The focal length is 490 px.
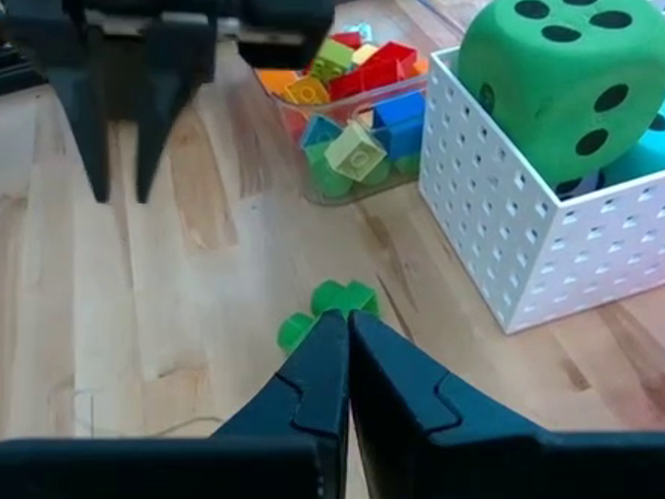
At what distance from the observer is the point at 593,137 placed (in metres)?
0.257

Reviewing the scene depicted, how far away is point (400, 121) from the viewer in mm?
366

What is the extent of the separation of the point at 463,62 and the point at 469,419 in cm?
26.1

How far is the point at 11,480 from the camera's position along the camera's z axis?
34 mm

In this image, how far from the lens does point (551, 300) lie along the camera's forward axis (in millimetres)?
300

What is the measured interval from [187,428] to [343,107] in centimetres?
24.8

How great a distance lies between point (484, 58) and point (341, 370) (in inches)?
9.11

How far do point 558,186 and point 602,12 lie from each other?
8.9 cm

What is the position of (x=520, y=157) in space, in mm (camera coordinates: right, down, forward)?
(92, -45, 246)

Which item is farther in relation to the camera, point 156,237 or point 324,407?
point 156,237

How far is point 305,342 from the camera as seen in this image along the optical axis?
0.087 meters

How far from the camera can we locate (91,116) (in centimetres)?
20.2

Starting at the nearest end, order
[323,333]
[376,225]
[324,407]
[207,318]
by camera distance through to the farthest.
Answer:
[324,407] → [323,333] → [207,318] → [376,225]

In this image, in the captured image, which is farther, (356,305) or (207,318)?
(207,318)

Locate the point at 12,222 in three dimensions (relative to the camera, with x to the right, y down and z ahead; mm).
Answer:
(-285, -24, 421)

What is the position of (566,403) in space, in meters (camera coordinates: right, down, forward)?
(0.137, 0.090, 0.293)

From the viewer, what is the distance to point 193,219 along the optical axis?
407mm

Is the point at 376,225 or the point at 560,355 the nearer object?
the point at 560,355

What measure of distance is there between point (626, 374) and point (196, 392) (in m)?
0.265

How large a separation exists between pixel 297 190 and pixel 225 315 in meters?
0.129

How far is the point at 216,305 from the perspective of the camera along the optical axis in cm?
35.3

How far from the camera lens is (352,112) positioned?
37.3 cm

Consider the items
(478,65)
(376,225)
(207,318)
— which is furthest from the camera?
(376,225)
